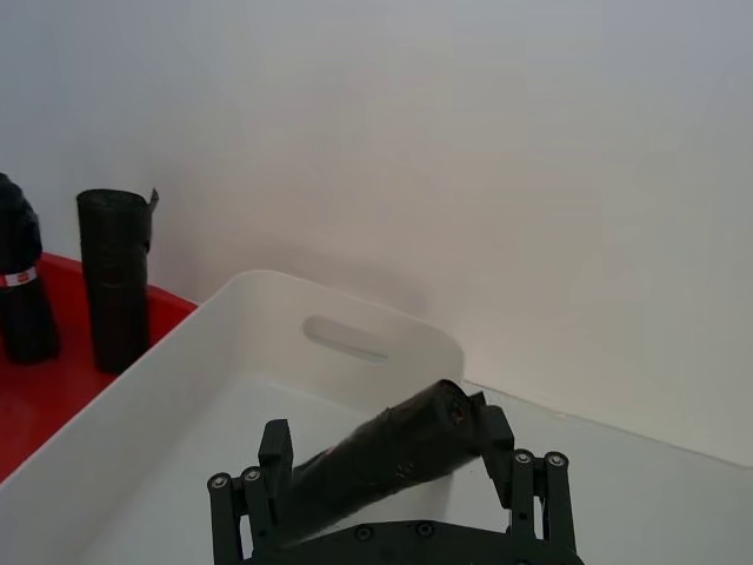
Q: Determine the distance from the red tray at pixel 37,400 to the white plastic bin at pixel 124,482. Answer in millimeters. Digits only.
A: 138
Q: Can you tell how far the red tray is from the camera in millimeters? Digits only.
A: 365
